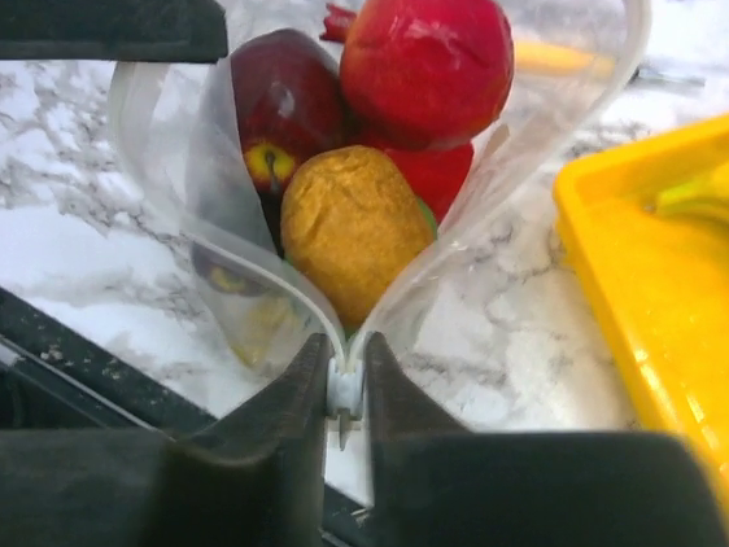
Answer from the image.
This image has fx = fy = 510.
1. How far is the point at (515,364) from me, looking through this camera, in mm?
The camera is 340 mm from the point at (515,364).
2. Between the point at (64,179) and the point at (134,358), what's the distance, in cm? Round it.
Around 16 cm, point to point.
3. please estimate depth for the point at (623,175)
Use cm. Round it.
It's about 32 cm away.
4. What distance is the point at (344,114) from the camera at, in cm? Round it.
The camera is 23 cm from the point at (344,114).
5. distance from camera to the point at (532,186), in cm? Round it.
Maybe 37 cm.
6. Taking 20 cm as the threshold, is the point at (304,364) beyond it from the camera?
nope
